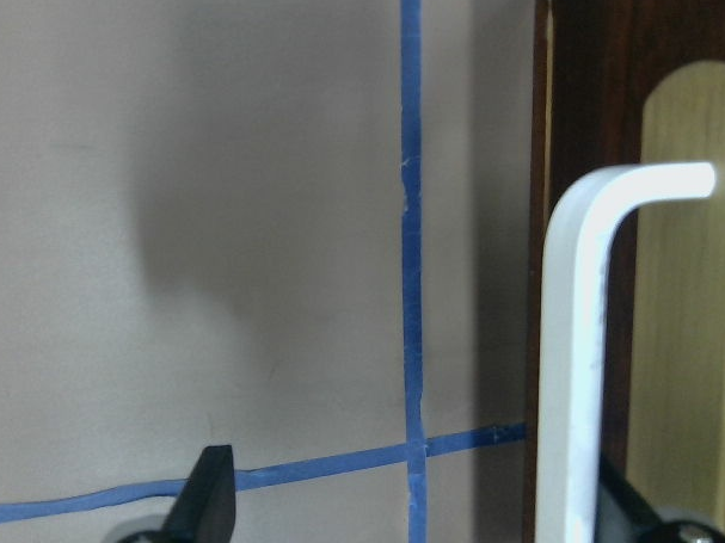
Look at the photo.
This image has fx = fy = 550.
What vertical jog, in the gripper's frame, puts the fingertips in line with the white handle near (573, 353) in centimetres? Answer in a sentence. -> The up/down move of the end effector in its own frame that lines it up with the white handle near (573, 353) is 3.5 centimeters up.
What is the depth value of the white handle near (573, 353) in centimetres? Answer in a sentence. -> The camera is separated from the white handle near (573, 353) by 14.2 centimeters.
Tell me whether the white handle near (573, 353) is left or right of the end effector. Answer in a sentence. -> To bring the tool in line with the white handle near (573, 353), nudge it right.
